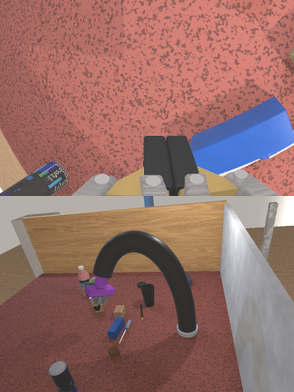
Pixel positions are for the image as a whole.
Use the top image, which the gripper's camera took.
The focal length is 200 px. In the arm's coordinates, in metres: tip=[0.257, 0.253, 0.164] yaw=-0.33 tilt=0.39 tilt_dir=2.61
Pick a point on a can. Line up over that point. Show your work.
Can: pixel (32, 191)
Where the gripper would land: (199, 90)
Gap right in the image: about -0.211 m
Gap up in the image: about -0.170 m
Image right, in the arm's axes = (cos(yaw), sin(yaw)) = (cos(-0.33), sin(-0.33)) = (0.946, -0.324)
Image up, in the arm's axes = (-sin(yaw), cos(yaw)) = (0.324, 0.946)
Move = gap right * image right + gap up * image up = -0.211 * (0.946, -0.324) + (-0.170) * (0.324, 0.946) = (-0.255, -0.092) m
Goal = tip + move = (0.257, 0.253) + (-0.255, -0.092) = (0.002, 0.161) m
Distance to move = sqrt((-0.255)^2 + (-0.092)^2) = 0.271 m
Lined up already (within 0.02 m)? 0.271 >= 0.02, so no
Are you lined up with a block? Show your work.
Block: pixel (243, 138)
Where the gripper would land: (199, 90)
Gap right in the image: about 0.049 m
Gap up in the image: about -0.028 m
Image right, in the arm's axes = (cos(yaw), sin(yaw)) = (cos(-0.33), sin(-0.33)) = (0.946, -0.324)
Image up, in the arm's axes = (-sin(yaw), cos(yaw)) = (0.324, 0.946)
Move = gap right * image right + gap up * image up = 0.049 * (0.946, -0.324) + (-0.028) * (0.324, 0.946) = (0.037, -0.042) m
Goal = tip + move = (0.257, 0.253) + (0.037, -0.042) = (0.294, 0.211) m
Distance to move = sqrt(0.037^2 + (-0.042)^2) = 0.056 m
Lined up (within 0.02 m)? 0.056 >= 0.02, so no
